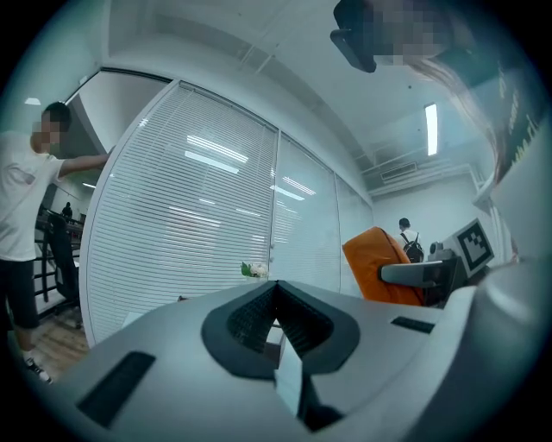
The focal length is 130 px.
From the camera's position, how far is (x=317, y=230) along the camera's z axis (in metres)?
1.330

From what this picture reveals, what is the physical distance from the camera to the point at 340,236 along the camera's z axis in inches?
64.29

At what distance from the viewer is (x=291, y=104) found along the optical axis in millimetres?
1550

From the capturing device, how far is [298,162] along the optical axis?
4.440 feet

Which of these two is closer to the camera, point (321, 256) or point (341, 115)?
point (321, 256)

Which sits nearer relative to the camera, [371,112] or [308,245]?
[308,245]

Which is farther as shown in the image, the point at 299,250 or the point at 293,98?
the point at 293,98

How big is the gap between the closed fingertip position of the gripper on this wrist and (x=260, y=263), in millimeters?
799

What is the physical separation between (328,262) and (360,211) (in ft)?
5.546

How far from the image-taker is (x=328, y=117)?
1998mm

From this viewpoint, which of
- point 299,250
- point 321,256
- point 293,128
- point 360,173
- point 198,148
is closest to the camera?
point 198,148

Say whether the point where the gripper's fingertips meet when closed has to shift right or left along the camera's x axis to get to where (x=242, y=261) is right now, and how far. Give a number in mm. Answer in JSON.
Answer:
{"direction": "left", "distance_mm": 222}

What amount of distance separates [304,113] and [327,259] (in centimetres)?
216.9

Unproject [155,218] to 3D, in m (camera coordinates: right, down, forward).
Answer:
(-0.629, -0.004, 0.535)

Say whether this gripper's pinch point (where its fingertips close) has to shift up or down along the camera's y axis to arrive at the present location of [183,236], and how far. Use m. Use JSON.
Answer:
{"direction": "down", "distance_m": 0.041}

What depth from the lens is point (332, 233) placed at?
151.1 cm

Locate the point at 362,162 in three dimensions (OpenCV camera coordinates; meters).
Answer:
(2.288, -1.510, 2.919)

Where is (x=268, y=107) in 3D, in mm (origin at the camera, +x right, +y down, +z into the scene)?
(-87, -1279, 1210)

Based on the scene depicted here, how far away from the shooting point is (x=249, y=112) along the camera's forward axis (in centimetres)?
101.9

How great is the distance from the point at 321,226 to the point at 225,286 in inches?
43.04

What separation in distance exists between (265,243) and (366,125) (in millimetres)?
2831

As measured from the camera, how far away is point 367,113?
5.351 ft

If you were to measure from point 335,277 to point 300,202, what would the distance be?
993 millimetres

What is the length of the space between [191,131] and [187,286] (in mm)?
981

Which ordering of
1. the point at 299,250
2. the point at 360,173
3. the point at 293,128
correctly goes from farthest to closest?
1. the point at 360,173
2. the point at 293,128
3. the point at 299,250

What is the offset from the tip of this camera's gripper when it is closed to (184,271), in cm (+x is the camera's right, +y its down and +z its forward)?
(-49.8, 22.3, 47.1)

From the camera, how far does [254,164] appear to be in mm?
996
